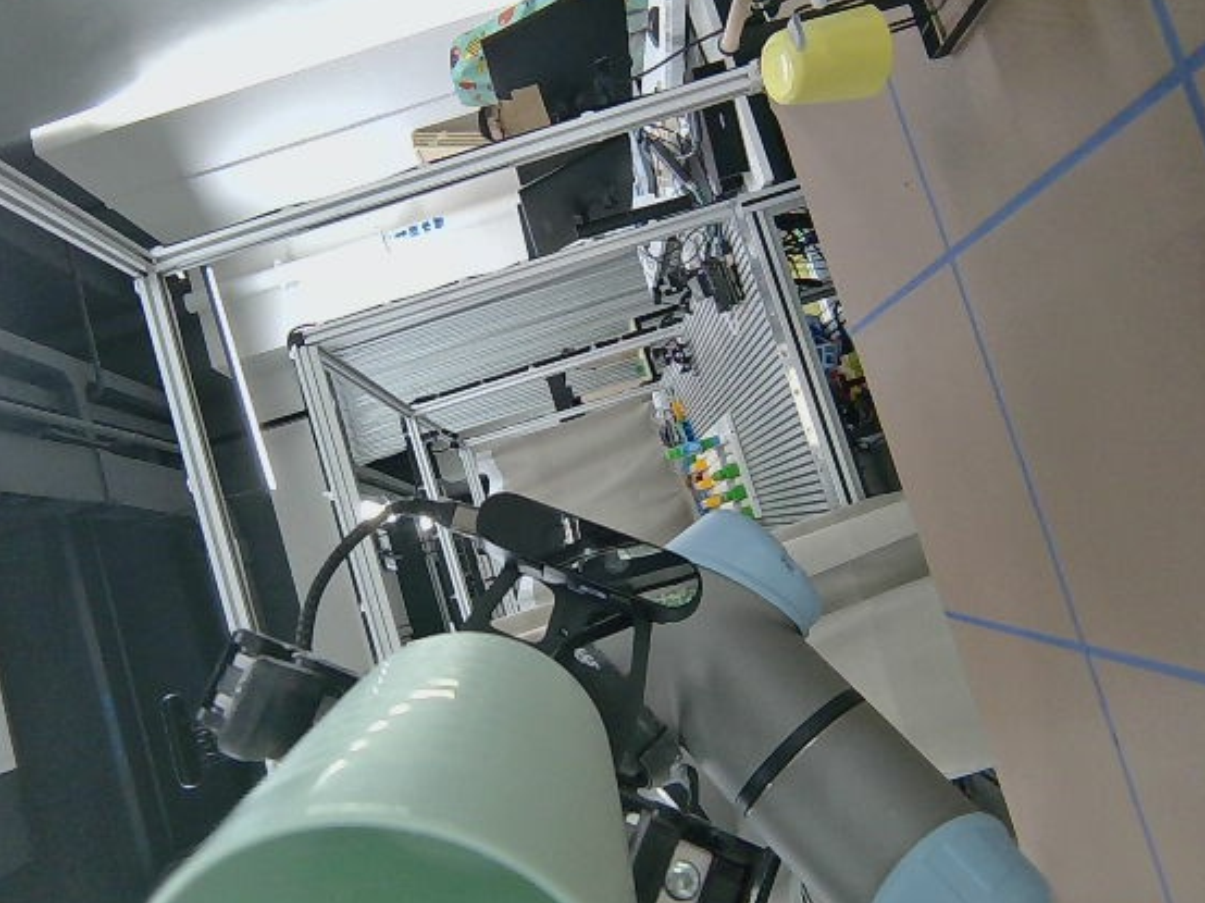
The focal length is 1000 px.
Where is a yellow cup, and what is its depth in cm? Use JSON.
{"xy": [845, 62], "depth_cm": 79.5}
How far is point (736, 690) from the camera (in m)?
0.461
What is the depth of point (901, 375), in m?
1.243
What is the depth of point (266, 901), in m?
0.173
